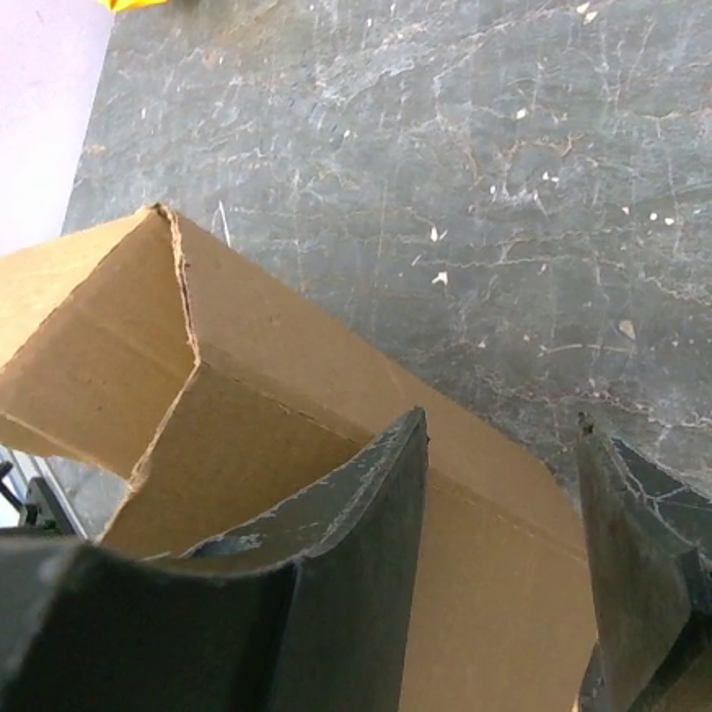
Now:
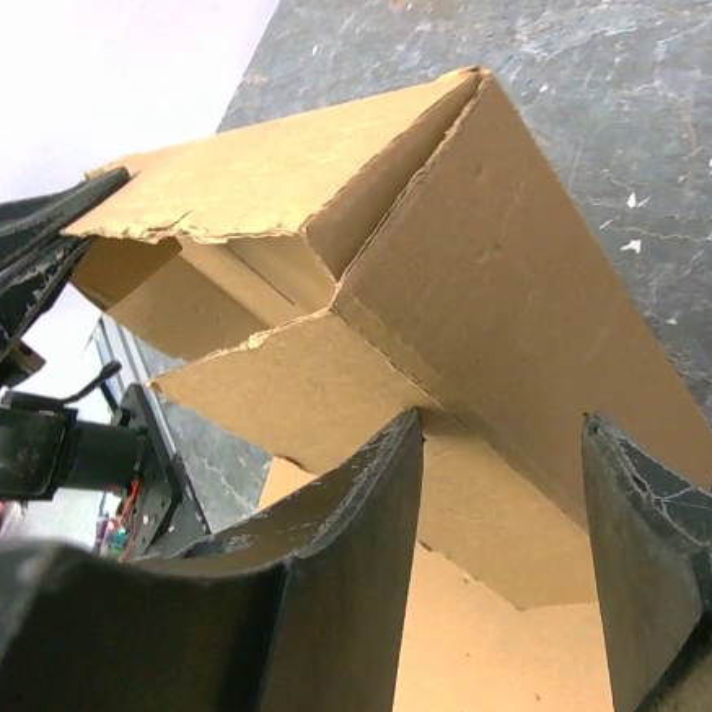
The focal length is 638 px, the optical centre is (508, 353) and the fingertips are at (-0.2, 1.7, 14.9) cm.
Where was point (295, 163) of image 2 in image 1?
[20, 307]
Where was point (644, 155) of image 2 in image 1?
[438, 189]
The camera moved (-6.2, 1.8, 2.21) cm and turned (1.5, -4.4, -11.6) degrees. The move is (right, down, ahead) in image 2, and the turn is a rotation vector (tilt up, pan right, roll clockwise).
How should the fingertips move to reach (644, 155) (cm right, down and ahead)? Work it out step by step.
Match in image 1: (438, 189)
Lens distortion: small
With the camera's turn undone = (438, 189) rotated by (-1.5, 4.4, 11.6) degrees = (520, 201)
Disparity in x = 520 - 644 = -124 px
Pixels from centre = 520 - 508 = 12 px
Depth = (focal length * move right - pixels from centre * move ahead) / disparity = (638 * (-6.2) - 12 * 2.21) / (-124) = (-3955.6 - 26.52) / (-124) = -3982.12 / (-124) = 32.1 cm
Right of the camera = (x - centre x) * depth / focal length = (644 - 508) * 32.1 / 638 = 6.8 cm
Down from the camera = (y - centre y) * depth / focal length = (155 - 353) * 32.1 / 638 = -10.0 cm
Offset = (right, down, depth) - fingertips = (6.8, -10.0, 32.1) - (-0.2, 1.7, 14.9) = (7.0, -11.7, 17.2) cm
Between the fingers? no
